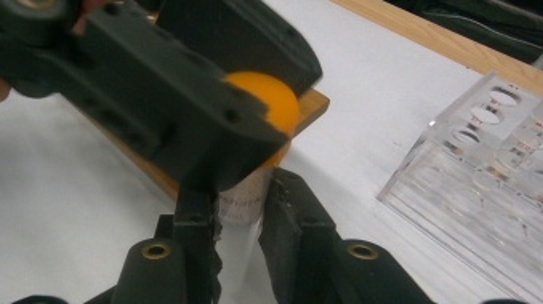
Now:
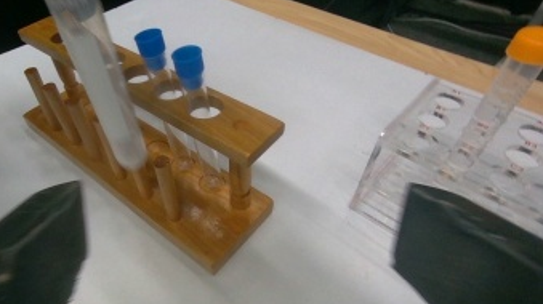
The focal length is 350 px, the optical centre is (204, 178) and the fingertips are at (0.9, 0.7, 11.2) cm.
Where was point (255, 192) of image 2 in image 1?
[281, 171]
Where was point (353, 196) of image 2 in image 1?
[383, 186]
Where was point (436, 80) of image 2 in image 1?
[492, 73]
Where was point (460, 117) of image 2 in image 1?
[516, 114]
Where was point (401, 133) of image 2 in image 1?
[451, 124]
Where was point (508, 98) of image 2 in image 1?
out of view
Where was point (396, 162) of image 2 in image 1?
[432, 157]
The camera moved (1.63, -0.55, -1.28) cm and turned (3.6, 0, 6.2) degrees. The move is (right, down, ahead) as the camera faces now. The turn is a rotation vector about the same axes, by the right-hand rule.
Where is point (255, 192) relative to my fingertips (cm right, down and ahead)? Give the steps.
Match in image 1: (281, 171)
Lens distortion: small
Without the rotation = (281, 171) rotated by (-3.6, 0, -6.2) degrees = (281, 185)
Parallax in x = 281 − 255 = 26 px
Pixels from centre = 281 − 204 = 77 px
Depth = (focal length × move right − pixels from centre × move ahead) ÷ parallax = (350 × 1.63 − 77 × (-1.28)) ÷ 26 = (570.5 − (-98.56)) ÷ 26 = 669.06 ÷ 26 = 25.7 cm
Right of the camera = (x − centre x) × depth ÷ focal length = (255 − 204) × 25.7 ÷ 350 = 3.7 cm
Down from the camera = (y − centre y) × depth ÷ focal length = (192 − 178) × 25.7 ÷ 350 = 1.0 cm
Offset = (right, down, depth) − fingertips = (3.7, 1.0, 25.7) − (0.9, 0.7, 11.2) = (2.8, 0.3, 14.5) cm
Between the fingers? no
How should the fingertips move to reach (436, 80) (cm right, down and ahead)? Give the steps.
Match in image 1: (492, 73)
Lens distortion: small
Without the rotation = (492, 73) rotated by (-3.6, 0, -6.2) degrees = (475, 67)
Parallax in x = 475 − 436 = 39 px
Pixels from centre = 475 − 204 = 271 px
Depth = (focal length × move right − pixels from centre × move ahead) ÷ parallax = (350 × 1.63 − 271 × (-1.28)) ÷ 39 = (570.5 − (-346.88)) ÷ 39 = 917.38 ÷ 39 = 23.5 cm
Right of the camera ≈ 15.8 cm
Down from the camera ≈ -6.7 cm
Offset = (right, down, depth) − fingertips = (15.8, -6.7, 23.5) − (0.9, 0.7, 11.2) = (14.9, -7.4, 12.3) cm
Between the fingers? no
